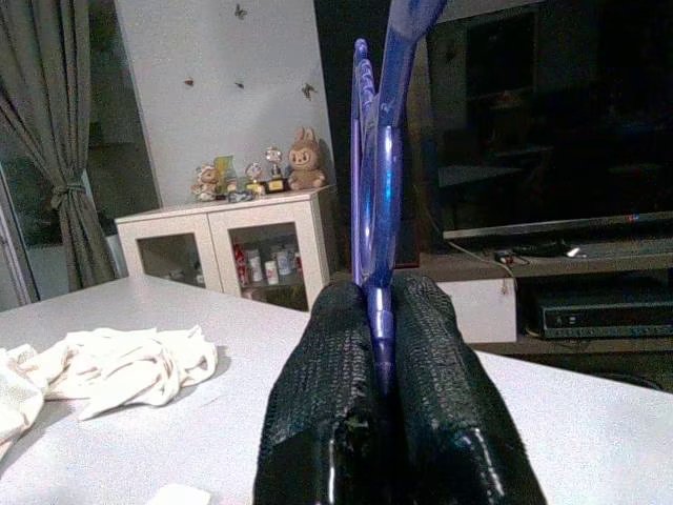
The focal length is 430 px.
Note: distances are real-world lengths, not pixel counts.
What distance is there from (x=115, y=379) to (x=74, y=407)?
7.4 cm

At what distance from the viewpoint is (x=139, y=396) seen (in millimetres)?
563

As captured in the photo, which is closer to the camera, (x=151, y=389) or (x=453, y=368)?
(x=453, y=368)

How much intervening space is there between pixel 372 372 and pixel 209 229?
1.412 m

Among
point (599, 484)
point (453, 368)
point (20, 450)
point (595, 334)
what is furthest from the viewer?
point (595, 334)

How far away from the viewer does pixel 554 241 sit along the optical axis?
1.304m

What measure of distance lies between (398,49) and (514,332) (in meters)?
1.315

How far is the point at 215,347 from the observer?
65.5 cm

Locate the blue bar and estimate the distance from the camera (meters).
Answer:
(384,178), 0.080 meters

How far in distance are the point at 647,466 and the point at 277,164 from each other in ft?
4.776

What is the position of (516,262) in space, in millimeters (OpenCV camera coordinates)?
(523, 42, 1216)

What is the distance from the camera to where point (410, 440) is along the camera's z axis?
0.194 feet

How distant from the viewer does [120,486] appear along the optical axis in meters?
0.415

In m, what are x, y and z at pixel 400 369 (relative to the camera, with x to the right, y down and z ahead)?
(0.010, 0.020, 0.068)

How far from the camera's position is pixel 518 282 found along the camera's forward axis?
1259mm

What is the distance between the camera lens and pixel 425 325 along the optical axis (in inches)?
2.91

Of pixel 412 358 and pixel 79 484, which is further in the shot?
pixel 79 484

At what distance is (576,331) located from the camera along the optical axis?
118.5 cm
